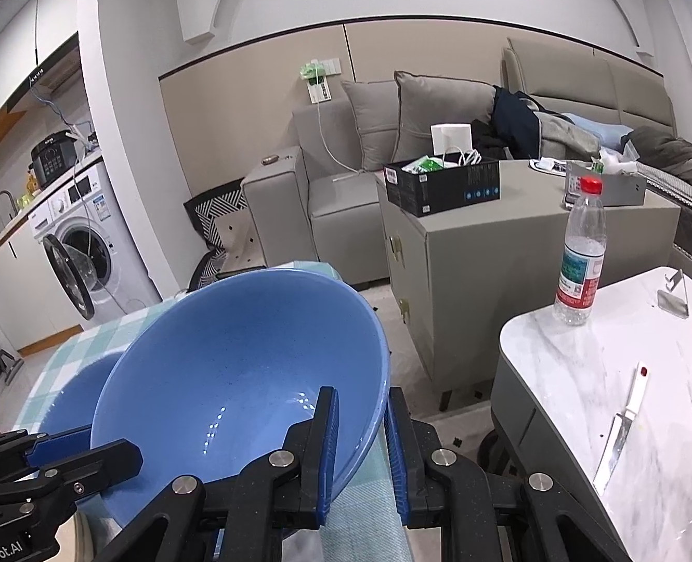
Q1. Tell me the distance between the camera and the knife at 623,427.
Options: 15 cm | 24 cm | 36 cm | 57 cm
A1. 24 cm

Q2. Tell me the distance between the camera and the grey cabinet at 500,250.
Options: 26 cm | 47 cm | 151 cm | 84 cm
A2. 47 cm

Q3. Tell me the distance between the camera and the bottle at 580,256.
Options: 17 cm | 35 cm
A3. 35 cm

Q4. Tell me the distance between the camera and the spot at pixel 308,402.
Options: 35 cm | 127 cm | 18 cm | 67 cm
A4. 18 cm

